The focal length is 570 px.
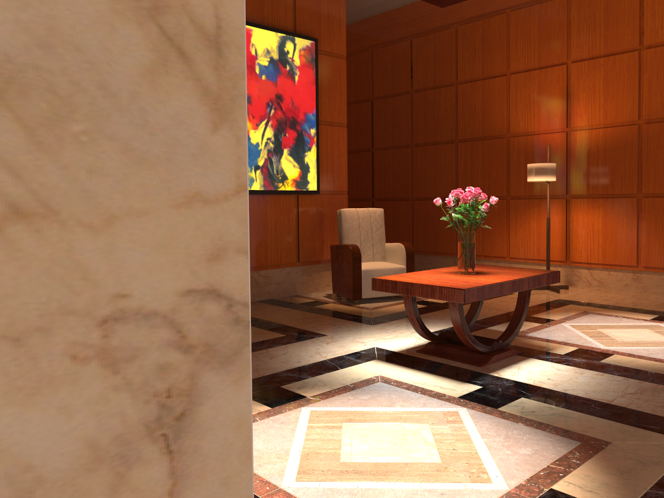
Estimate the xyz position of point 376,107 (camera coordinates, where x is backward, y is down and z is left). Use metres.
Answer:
(-9.13, -1.88, -0.71)

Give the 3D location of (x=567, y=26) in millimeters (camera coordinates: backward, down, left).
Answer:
(-6838, -2370, -2805)

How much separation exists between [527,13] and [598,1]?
87cm

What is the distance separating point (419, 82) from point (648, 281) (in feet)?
13.5

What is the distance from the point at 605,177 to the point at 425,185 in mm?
2595

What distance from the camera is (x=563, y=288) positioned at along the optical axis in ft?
21.7

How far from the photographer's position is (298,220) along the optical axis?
21.1 ft

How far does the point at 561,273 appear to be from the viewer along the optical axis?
7.04 metres

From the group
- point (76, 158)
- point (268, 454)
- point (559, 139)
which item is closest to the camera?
point (76, 158)

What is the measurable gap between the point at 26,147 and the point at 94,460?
13 cm

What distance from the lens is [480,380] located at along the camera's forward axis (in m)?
3.30

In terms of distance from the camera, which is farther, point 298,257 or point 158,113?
point 298,257

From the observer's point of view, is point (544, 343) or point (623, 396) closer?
point (623, 396)

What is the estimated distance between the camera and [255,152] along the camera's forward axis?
5.90 m

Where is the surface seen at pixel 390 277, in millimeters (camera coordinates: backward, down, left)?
(-3806, 339, -384)

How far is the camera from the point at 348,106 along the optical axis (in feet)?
31.5

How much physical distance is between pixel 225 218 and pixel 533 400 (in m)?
3.04

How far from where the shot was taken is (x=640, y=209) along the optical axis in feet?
20.7

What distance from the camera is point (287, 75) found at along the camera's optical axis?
20.2ft

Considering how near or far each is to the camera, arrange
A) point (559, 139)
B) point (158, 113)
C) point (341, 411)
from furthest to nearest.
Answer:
1. point (559, 139)
2. point (341, 411)
3. point (158, 113)

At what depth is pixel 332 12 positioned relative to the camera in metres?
6.66

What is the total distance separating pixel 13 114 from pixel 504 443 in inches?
102
